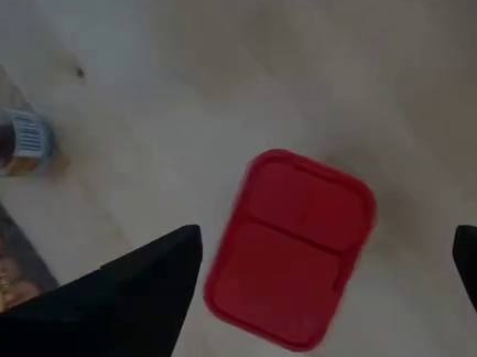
Prompt: How far does the hand have to reach forward to get level with the red tin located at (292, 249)?
Response: 0.4 inches

Prompt: how much to move the arm left or right and up or down so it lines up with the red tin
Response: 0.4 inches left; 0.4 inches down

